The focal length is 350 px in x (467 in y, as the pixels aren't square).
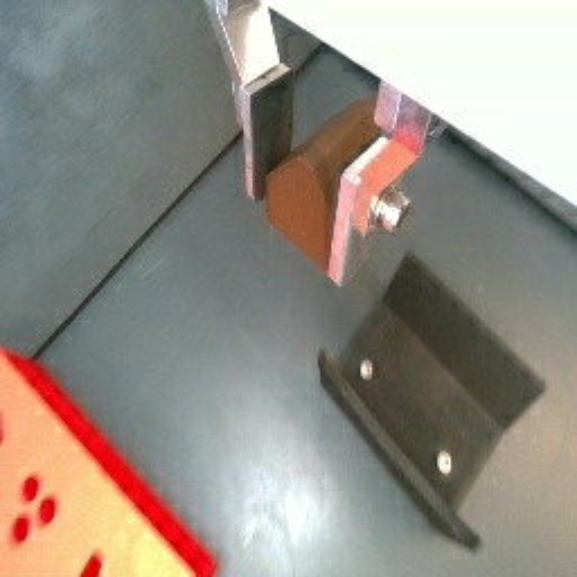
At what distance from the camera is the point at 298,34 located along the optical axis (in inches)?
15.07

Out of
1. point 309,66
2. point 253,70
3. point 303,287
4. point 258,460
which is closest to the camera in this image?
point 253,70

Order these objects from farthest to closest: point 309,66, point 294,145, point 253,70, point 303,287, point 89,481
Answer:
point 309,66
point 294,145
point 303,287
point 89,481
point 253,70

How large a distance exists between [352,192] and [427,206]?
0.850 feet

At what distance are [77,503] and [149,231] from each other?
0.663 ft

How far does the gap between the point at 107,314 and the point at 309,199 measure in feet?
0.937

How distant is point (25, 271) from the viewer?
32.5 cm

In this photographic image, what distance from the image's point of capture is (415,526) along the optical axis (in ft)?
0.856

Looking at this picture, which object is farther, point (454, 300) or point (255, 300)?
point (255, 300)

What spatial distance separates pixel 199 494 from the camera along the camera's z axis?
28.9 cm

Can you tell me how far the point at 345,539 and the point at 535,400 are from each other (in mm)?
156

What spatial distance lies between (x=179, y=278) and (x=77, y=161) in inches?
4.83

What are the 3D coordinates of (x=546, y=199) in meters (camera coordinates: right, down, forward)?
(0.234, -0.061, 0.308)

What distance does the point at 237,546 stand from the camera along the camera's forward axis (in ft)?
0.897

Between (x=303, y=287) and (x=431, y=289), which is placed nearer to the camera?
(x=431, y=289)

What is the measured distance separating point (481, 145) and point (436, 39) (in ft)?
1.038

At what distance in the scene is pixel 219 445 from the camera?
298 mm

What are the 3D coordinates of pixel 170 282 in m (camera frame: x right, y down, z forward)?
(-0.111, -0.006, 0.350)

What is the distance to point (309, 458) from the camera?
285 millimetres

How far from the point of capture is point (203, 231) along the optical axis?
0.362 m

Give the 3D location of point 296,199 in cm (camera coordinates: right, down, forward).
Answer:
(0.6, -2.7, 14.1)

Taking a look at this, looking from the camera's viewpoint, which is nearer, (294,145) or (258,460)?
(258,460)

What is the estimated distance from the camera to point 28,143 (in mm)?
309
